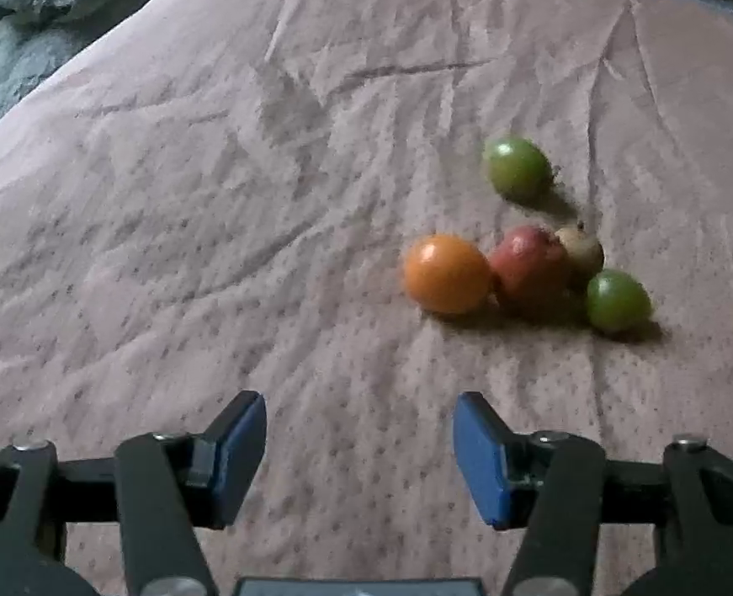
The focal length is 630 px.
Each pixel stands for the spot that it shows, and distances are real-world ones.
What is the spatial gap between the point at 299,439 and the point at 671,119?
1.067 ft

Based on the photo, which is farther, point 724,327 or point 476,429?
point 724,327

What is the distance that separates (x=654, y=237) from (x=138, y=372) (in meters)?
0.25

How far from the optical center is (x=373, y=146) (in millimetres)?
325

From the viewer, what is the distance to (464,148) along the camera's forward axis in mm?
334

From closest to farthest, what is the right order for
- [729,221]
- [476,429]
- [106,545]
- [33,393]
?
1. [476,429]
2. [106,545]
3. [33,393]
4. [729,221]

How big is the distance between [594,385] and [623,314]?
3.5 centimetres

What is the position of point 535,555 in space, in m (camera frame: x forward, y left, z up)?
(0.069, -0.020, -0.031)

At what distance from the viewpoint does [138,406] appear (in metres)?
0.21

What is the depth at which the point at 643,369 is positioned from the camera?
0.809ft

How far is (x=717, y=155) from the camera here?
1.160ft

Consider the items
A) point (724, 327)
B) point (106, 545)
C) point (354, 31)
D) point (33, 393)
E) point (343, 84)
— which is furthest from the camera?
point (354, 31)

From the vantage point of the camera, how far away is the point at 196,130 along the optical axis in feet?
1.02

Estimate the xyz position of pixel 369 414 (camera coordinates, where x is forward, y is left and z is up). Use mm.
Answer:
(220, -1, -41)

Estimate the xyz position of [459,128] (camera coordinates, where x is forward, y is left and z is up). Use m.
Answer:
(0.345, -0.053, 0.096)

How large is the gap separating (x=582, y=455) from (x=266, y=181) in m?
0.23

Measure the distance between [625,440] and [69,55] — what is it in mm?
762

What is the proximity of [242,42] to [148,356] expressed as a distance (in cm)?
24.0

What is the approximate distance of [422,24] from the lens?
1.370ft

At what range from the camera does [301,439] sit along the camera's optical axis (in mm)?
209

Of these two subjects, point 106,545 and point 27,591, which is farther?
point 106,545

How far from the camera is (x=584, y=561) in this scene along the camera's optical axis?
0.07 metres

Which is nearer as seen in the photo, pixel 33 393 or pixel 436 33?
pixel 33 393
